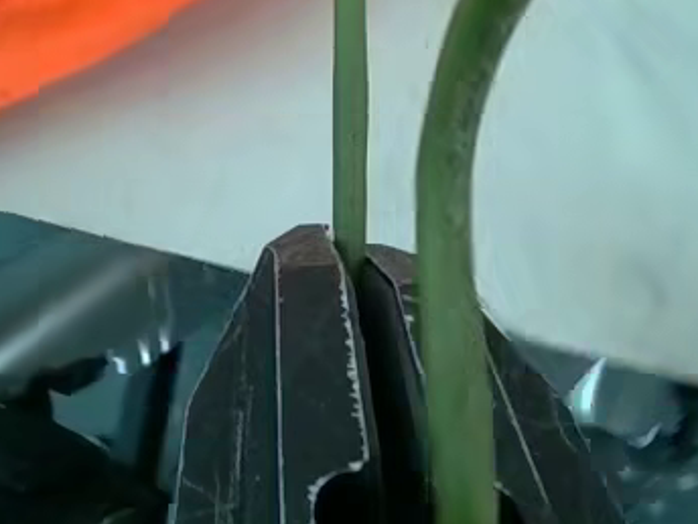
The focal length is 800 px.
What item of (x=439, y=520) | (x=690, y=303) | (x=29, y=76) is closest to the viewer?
(x=439, y=520)

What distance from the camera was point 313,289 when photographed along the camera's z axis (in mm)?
73

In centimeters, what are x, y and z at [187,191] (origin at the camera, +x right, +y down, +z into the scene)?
(-4.9, -2.1, 24.0)

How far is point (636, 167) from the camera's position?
180 millimetres

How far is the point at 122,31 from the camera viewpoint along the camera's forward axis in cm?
23.3

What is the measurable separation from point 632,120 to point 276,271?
13.0 centimetres

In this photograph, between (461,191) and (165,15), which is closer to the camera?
(461,191)

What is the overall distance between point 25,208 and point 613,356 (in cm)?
20.5

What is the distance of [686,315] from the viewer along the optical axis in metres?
0.17

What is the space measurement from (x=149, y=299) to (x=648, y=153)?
410mm

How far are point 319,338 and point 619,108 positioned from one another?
0.14 meters

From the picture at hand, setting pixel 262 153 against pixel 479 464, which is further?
pixel 262 153

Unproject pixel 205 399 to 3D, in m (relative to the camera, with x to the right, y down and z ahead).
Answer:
(-0.012, 0.011, 0.065)

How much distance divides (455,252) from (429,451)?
0.01m

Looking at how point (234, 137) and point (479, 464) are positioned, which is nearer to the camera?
point (479, 464)

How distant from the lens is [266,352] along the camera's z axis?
0.07 m

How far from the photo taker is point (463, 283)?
0.06 metres

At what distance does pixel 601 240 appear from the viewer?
182mm

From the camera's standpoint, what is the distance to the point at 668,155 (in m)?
0.18

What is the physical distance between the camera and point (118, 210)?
0.836 feet

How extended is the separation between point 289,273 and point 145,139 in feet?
0.62

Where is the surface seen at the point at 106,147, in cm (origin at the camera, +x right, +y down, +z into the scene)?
(-8.1, -3.8, 26.1)

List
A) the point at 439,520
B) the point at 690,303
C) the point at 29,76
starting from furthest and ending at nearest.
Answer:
the point at 29,76
the point at 690,303
the point at 439,520
